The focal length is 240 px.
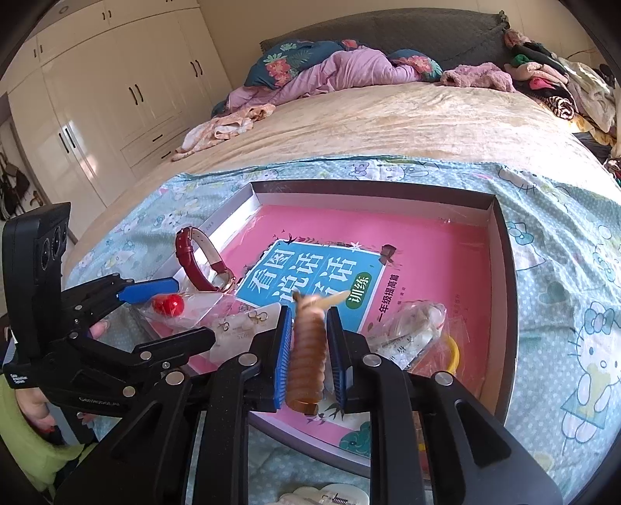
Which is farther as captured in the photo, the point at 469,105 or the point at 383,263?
the point at 469,105

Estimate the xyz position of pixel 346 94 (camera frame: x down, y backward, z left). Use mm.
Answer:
(-776, -951, -185)

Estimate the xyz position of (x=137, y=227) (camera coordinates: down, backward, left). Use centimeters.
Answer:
(-6.3, -44.6, 39.6)

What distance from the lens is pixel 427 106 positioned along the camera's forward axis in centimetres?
54.0

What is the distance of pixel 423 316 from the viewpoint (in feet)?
0.34

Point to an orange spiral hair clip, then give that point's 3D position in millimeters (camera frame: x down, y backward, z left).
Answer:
[309, 349], at (45, -107, 0)

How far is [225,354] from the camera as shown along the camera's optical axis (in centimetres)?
15.8

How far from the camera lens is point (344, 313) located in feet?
0.56

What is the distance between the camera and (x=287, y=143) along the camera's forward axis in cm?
52.4

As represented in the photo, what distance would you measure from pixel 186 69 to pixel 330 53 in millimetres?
1746

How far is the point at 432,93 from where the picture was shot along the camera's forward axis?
690 millimetres

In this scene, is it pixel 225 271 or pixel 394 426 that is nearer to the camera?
pixel 394 426

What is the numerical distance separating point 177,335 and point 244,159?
494 millimetres

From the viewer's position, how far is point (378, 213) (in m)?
0.24

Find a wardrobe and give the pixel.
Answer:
(97,108)

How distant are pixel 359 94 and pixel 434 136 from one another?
2.366ft

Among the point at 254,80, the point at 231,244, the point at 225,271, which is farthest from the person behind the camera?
the point at 254,80

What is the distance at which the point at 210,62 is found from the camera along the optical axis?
189.5cm

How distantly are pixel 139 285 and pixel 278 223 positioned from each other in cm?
17.0
